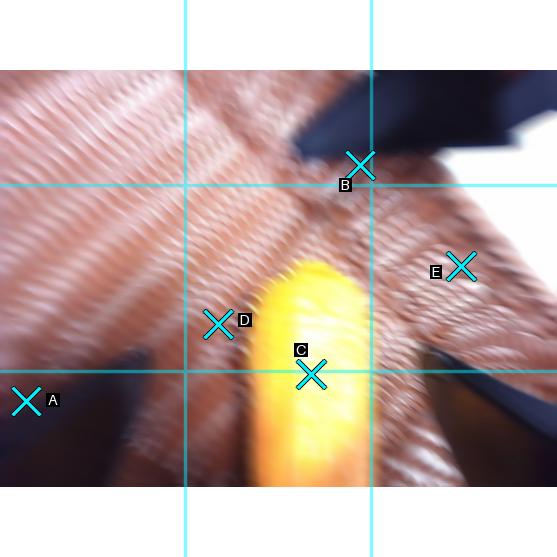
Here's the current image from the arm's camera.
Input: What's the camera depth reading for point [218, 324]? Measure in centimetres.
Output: around 16.4 cm
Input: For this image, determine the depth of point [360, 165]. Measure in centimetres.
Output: around 17.9 cm
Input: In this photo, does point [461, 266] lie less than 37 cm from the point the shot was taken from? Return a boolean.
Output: true
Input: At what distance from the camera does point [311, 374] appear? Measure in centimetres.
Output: around 12.1 cm
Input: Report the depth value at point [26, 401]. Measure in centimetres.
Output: around 12.8 cm
